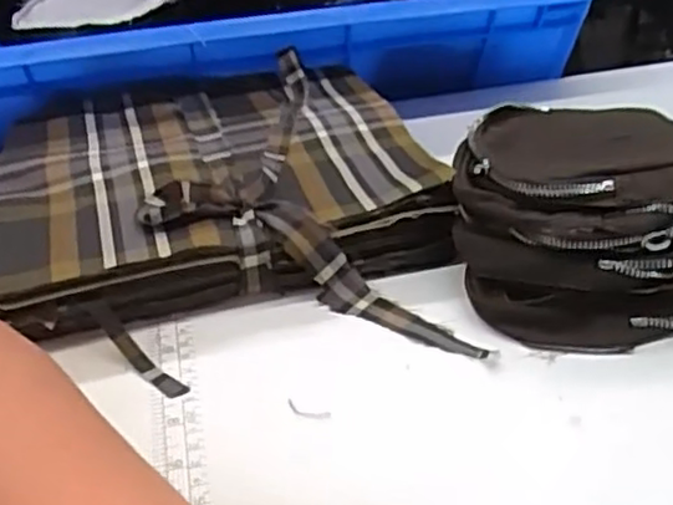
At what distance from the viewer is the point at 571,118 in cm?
48.3

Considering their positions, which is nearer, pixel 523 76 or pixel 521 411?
pixel 521 411

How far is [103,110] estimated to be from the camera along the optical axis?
0.56 m

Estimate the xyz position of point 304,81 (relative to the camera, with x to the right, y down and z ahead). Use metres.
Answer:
(-0.023, -0.120, 0.558)

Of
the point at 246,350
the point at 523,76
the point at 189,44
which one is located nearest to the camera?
the point at 246,350

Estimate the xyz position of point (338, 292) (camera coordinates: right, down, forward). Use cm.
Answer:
(0.1, 2.1, 41.9)

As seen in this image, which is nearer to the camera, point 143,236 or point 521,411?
point 521,411

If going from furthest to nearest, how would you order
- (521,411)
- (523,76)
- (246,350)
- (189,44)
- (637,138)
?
(523,76) → (189,44) → (637,138) → (246,350) → (521,411)

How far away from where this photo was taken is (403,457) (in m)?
0.34

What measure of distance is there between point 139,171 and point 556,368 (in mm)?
260

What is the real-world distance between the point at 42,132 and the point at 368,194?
0.24 meters

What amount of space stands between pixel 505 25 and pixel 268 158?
0.25 meters

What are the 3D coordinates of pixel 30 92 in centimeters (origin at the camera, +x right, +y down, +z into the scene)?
(-21.3, -11.1, 55.9)

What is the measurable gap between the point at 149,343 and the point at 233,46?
0.25m

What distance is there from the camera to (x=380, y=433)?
35.0 cm

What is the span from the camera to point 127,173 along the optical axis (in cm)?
46.6

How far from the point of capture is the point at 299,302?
0.42 meters

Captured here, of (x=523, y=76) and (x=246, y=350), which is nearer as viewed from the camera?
(x=246, y=350)

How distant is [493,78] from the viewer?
655 millimetres

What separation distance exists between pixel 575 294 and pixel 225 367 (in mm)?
173

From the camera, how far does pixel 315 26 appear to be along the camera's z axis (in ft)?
1.83

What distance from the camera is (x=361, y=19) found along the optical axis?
56.2cm

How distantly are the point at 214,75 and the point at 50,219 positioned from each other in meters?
0.19
